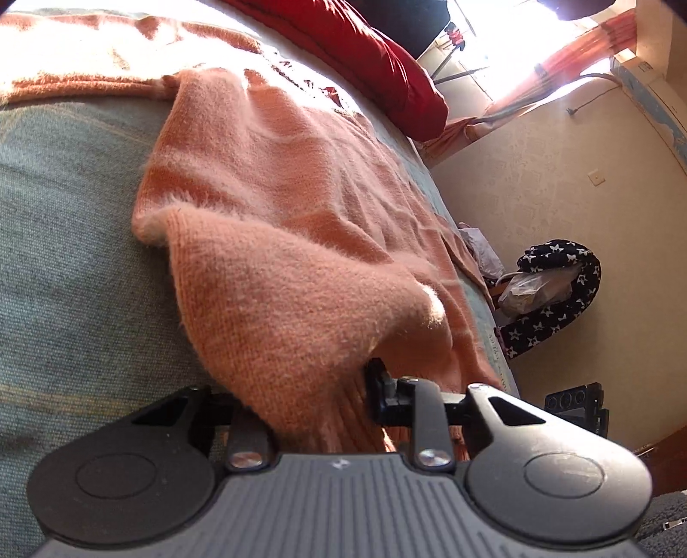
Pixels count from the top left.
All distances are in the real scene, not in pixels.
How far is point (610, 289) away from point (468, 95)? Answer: 1654 mm
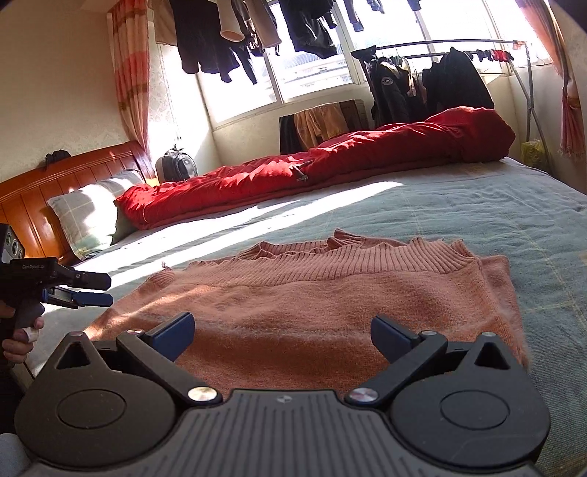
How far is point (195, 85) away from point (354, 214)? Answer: 2809 mm
